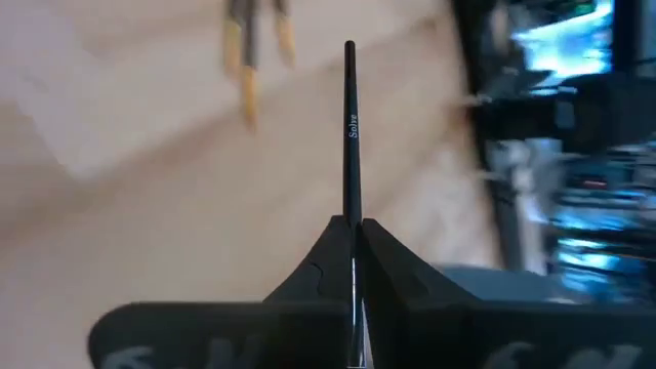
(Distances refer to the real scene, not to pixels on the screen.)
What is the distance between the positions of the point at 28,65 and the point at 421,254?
13.46 inches

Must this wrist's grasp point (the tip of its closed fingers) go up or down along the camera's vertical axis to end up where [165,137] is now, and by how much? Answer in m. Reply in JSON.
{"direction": "up", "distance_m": 0.044}

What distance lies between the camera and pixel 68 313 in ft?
0.485

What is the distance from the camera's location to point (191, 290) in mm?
186

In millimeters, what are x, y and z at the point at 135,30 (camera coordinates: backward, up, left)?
(-162, 77, 93)

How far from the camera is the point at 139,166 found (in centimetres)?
16.6

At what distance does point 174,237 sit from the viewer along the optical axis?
0.179m

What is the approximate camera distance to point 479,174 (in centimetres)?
45.4

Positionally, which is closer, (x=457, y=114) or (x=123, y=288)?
(x=123, y=288)

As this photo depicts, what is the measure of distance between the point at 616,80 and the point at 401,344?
417mm

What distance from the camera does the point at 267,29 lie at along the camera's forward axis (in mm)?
213

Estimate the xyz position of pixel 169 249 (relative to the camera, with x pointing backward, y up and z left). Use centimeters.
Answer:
(-17.7, -3.4, 8.4)

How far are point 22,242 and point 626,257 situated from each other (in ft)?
16.109

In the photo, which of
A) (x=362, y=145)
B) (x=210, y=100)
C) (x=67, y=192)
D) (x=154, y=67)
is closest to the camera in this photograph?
(x=67, y=192)

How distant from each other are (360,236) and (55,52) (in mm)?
153

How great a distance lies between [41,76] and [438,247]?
0.369 metres

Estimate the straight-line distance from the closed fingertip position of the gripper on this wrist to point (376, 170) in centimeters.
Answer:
19.5

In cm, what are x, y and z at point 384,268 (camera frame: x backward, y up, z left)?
(-7.3, -1.8, -1.3)

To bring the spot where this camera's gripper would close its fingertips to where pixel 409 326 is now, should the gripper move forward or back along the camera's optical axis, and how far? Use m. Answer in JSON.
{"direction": "back", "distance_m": 0.051}

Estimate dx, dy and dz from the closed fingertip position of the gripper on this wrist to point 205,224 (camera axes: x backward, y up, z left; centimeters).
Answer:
(-8.2, -0.3, 8.0)

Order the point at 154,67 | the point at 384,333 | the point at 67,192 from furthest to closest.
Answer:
the point at 154,67 > the point at 67,192 > the point at 384,333

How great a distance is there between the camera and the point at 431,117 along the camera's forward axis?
35.9 centimetres

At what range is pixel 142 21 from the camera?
164mm

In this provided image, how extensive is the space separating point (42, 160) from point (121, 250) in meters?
0.052

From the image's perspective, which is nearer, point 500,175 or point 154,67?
point 154,67

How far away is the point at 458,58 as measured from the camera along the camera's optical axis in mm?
399

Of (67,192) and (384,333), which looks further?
(67,192)
